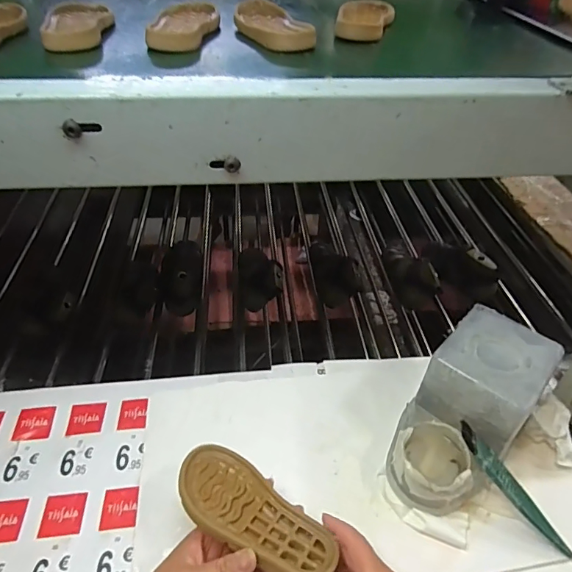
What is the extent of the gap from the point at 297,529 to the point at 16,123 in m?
0.402

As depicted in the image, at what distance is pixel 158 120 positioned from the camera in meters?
0.364

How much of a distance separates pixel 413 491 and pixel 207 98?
0.402 meters

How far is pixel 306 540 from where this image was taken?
1.207ft

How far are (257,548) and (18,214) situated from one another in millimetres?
858

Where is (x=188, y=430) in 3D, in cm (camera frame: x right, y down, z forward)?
(-10.9, 16.2, 50.0)

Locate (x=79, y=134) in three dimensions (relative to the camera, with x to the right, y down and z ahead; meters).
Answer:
(-0.168, -0.123, 0.365)

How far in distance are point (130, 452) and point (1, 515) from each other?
0.417 feet

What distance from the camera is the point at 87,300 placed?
2.435ft

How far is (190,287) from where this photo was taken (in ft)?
2.263

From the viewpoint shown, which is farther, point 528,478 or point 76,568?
point 528,478

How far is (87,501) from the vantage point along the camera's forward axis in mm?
450

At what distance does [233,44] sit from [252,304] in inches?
14.71

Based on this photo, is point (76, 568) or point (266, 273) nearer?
point (76, 568)

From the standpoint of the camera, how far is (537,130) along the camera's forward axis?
397 millimetres

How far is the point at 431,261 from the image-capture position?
777 mm

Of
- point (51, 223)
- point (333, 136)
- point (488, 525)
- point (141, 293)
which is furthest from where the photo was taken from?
point (51, 223)

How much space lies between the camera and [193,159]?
1.289 feet

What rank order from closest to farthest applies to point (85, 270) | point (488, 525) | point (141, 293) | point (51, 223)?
point (488, 525)
point (141, 293)
point (85, 270)
point (51, 223)

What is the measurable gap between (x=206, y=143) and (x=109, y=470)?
350 mm

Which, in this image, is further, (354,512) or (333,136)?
(354,512)

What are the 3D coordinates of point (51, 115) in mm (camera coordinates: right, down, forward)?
(-184, -134, 352)

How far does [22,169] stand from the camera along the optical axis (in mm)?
383
